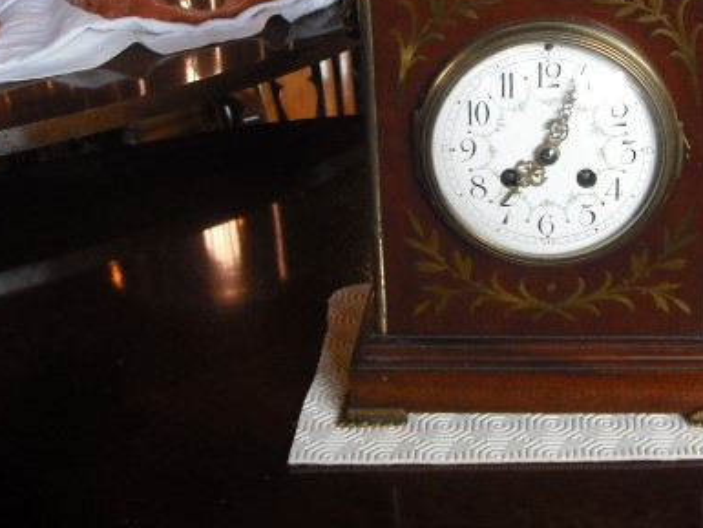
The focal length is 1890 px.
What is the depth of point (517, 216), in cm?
116.0
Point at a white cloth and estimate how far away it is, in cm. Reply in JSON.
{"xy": [519, 426], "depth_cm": 116.9}
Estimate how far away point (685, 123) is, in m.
1.156
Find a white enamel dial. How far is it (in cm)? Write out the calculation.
Position in the image: (548, 141)
Edges: (420, 148), (680, 134)
Apparent size = sqrt((680 - 420)**2 + (148 - 134)**2) = 260 px
Actual size ~ 15.8 cm
Distance from the camera = focal length * actual size / apparent size = 1890 * 15.8 / 260 = 114.9 cm
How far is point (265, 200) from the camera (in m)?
1.471
